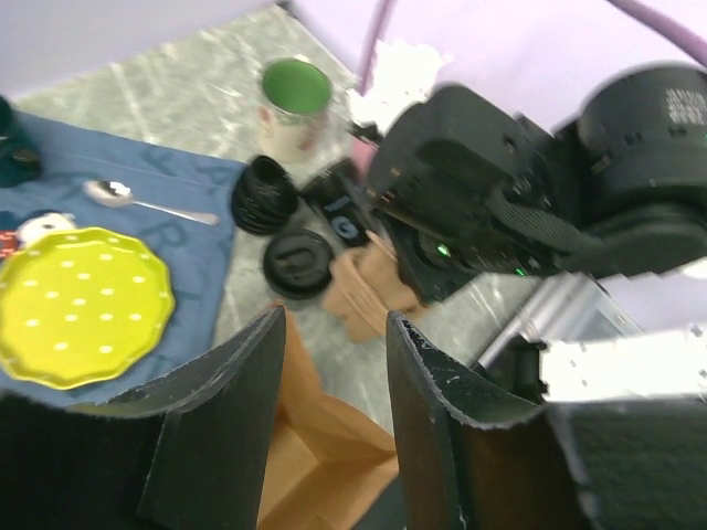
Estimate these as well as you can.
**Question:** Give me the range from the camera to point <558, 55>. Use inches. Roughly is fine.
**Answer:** It's 22 in away.

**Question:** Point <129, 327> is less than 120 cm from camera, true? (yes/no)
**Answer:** yes

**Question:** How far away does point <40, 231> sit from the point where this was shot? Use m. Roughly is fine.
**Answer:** Looks like 0.53 m.

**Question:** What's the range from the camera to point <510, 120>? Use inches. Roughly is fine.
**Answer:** Its depth is about 8 in.

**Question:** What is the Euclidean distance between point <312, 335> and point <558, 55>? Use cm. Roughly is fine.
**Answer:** Estimated: 49 cm.

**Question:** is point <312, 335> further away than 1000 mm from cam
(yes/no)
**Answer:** no

